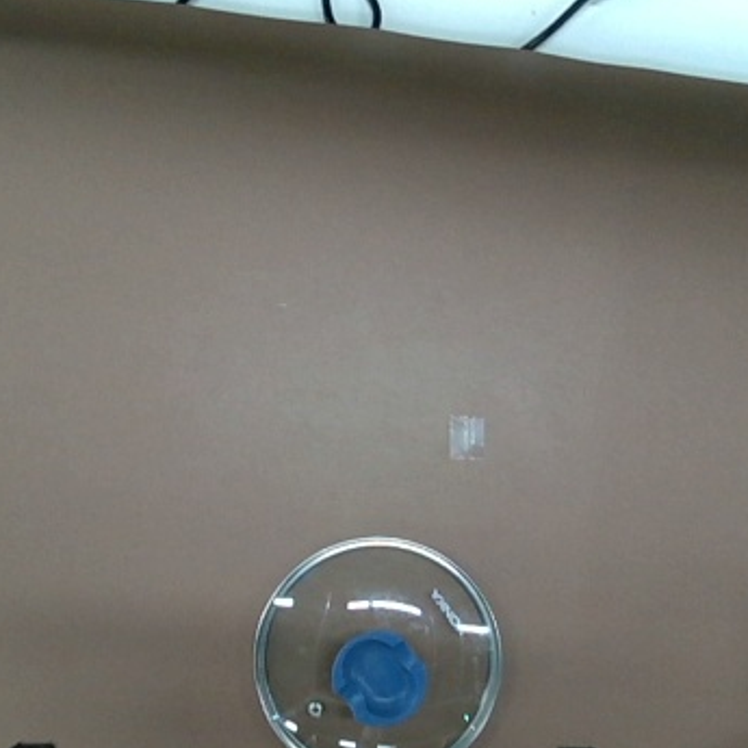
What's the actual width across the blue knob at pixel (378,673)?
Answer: 0.053 meters
